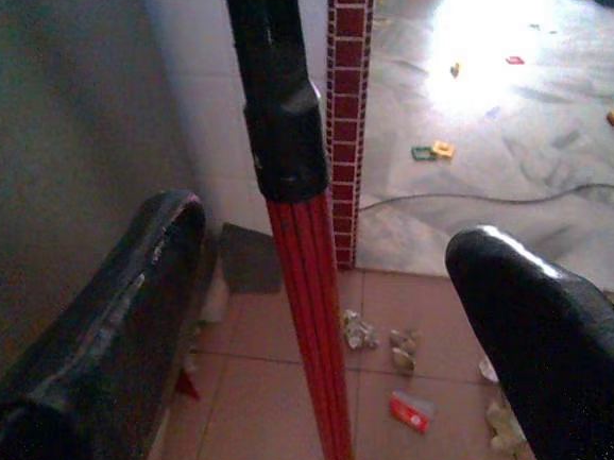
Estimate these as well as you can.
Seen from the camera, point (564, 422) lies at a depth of 7 centimetres.
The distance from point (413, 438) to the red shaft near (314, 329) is 77 centimetres.
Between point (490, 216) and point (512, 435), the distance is 61 centimetres.
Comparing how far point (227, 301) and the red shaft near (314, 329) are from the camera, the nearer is the red shaft near (314, 329).
